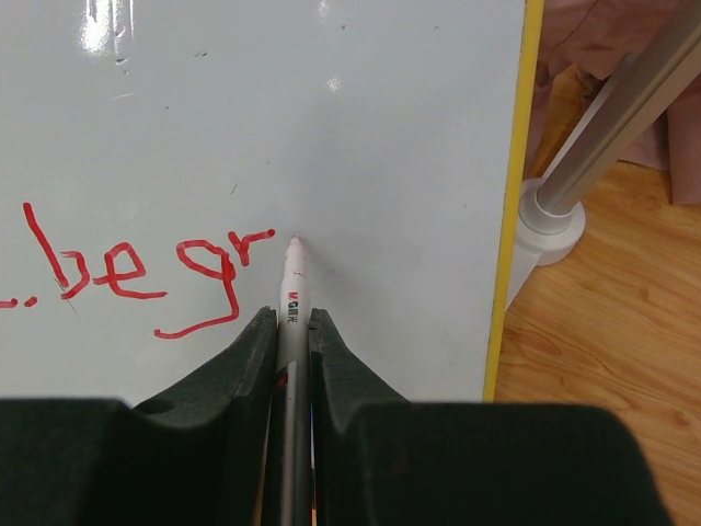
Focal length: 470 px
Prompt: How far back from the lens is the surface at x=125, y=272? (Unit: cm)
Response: Roughly 18.7 cm from the viewpoint.

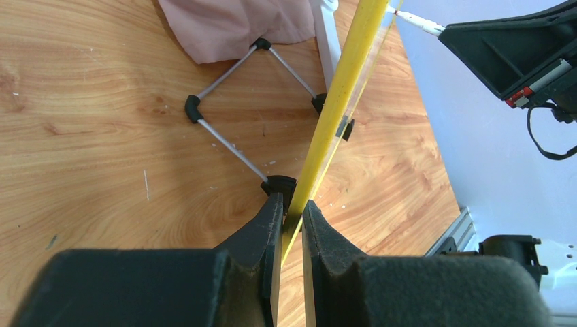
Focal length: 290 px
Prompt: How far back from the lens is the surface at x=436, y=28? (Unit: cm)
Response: Roughly 27.5 cm from the viewpoint.

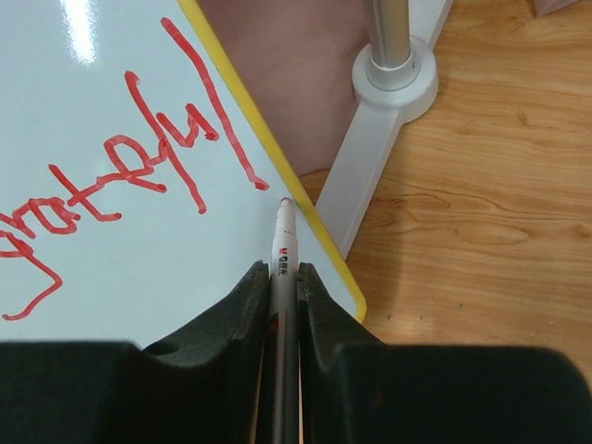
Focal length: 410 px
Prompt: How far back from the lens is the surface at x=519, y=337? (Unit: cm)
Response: Roughly 24.8 cm from the viewpoint.

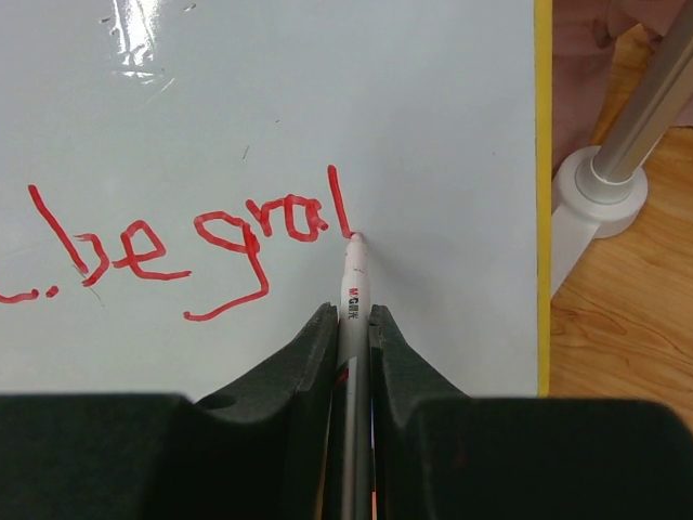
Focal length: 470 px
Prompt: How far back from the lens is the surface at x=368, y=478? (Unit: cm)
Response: Roughly 9.6 cm from the viewpoint.

